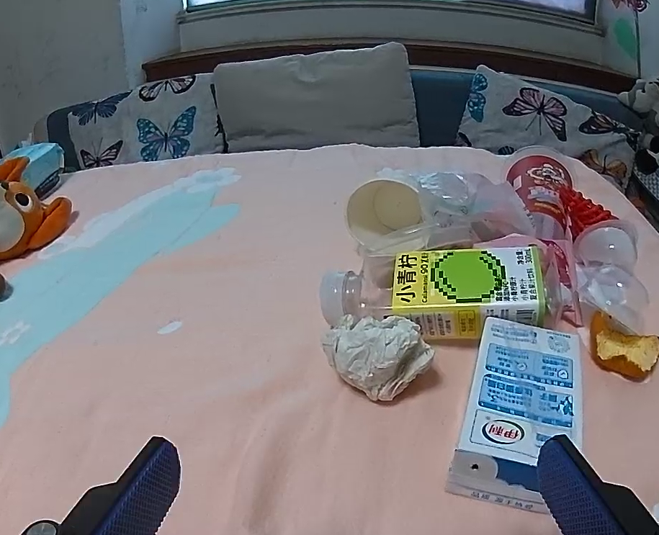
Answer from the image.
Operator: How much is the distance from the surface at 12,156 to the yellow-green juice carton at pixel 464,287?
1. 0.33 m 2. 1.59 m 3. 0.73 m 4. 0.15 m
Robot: 3.
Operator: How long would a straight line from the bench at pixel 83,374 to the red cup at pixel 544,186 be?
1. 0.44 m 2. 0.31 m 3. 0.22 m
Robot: 1.
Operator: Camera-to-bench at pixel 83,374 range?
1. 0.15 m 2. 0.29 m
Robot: 2.
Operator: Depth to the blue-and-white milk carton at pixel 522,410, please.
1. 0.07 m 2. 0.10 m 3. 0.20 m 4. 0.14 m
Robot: 3.
